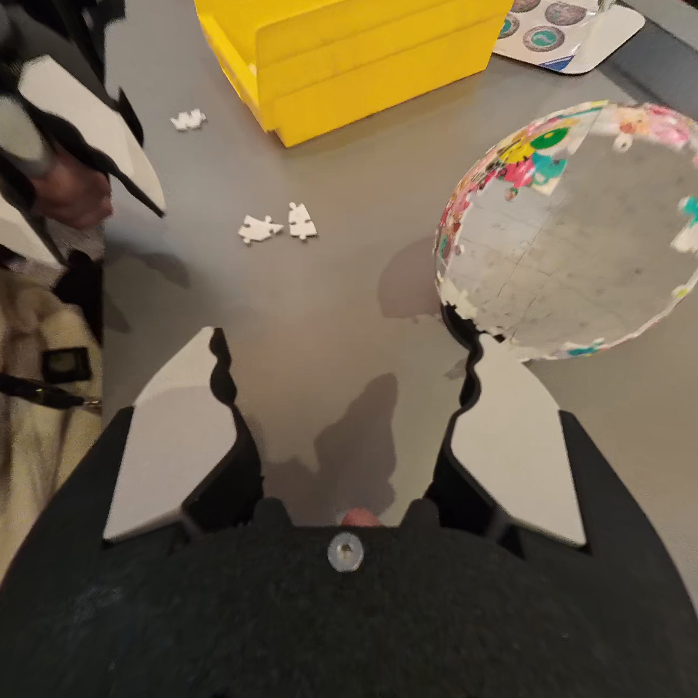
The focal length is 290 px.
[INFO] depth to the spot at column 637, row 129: 0.112 meters
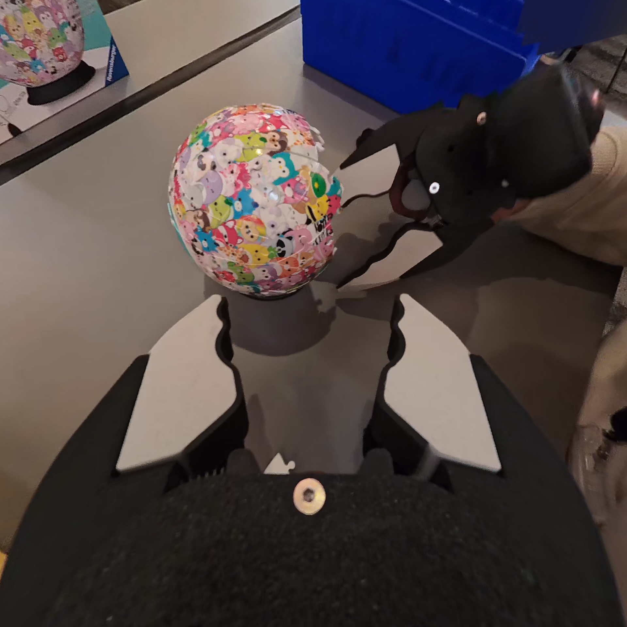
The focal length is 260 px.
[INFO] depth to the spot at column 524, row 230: 0.315 meters
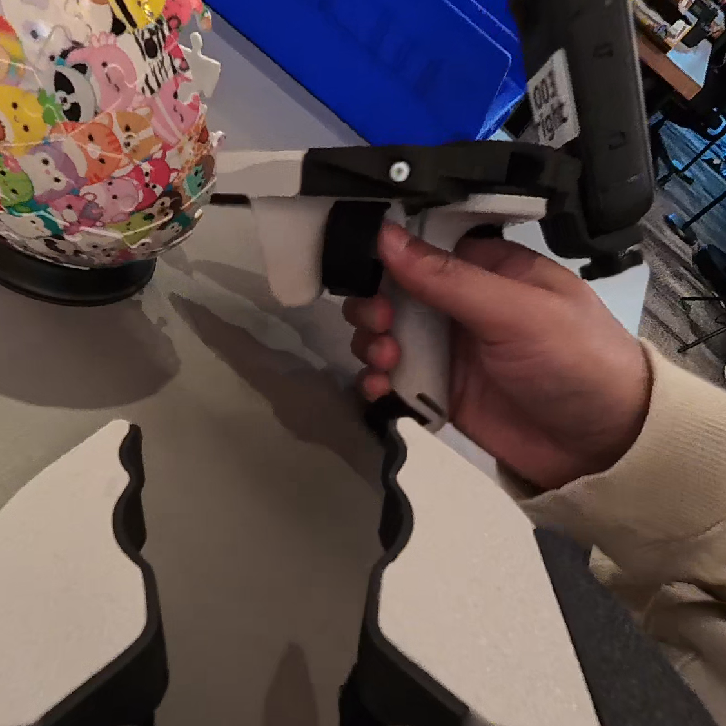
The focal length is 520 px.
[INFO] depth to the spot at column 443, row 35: 0.420 meters
